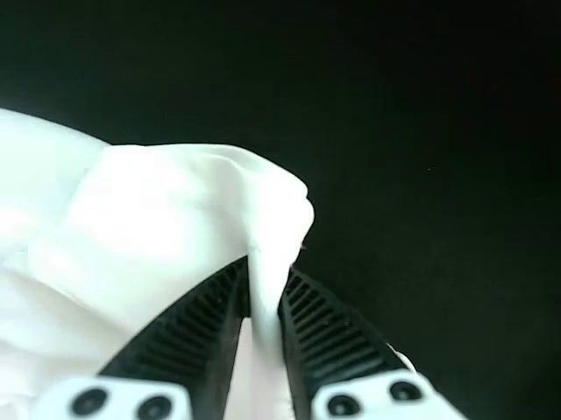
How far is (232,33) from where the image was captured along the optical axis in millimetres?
205

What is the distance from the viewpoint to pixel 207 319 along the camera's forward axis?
0.102 meters

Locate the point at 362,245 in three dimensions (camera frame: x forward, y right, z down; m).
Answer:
(0.217, 0.040, 0.019)

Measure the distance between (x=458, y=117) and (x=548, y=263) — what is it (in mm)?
101

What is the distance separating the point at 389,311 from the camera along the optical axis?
219mm

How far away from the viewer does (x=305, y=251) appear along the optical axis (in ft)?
0.697

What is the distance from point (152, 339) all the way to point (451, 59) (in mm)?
210

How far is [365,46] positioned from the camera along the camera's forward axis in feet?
0.703

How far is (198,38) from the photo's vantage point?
203 mm

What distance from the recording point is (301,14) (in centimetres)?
20.9

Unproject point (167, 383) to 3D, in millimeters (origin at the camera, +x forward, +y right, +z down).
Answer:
(79, -24, 34)

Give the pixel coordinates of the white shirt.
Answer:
(176, 220)

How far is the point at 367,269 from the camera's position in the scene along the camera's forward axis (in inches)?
8.55

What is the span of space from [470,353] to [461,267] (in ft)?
0.163

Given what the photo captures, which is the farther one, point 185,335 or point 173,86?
point 173,86

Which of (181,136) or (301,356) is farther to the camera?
(181,136)

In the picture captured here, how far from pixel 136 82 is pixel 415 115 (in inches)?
5.83
